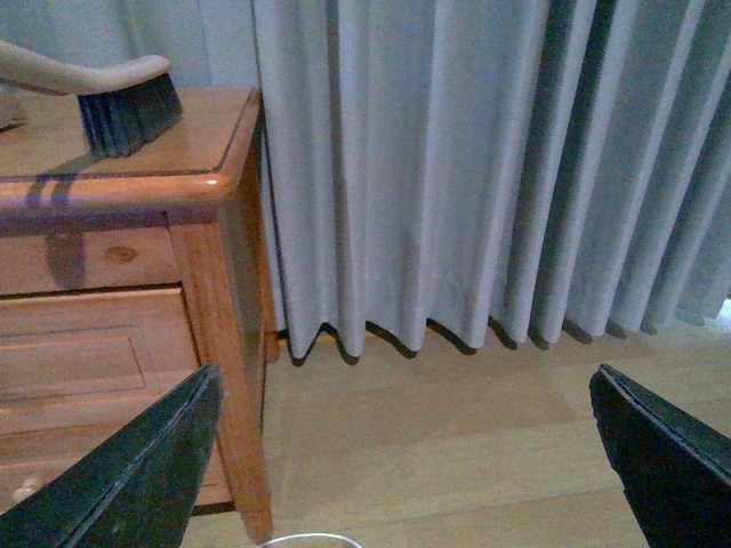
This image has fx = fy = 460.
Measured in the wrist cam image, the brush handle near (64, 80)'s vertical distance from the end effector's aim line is 32mm up.
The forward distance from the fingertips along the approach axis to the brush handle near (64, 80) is 274mm.
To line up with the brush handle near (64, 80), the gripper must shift left.
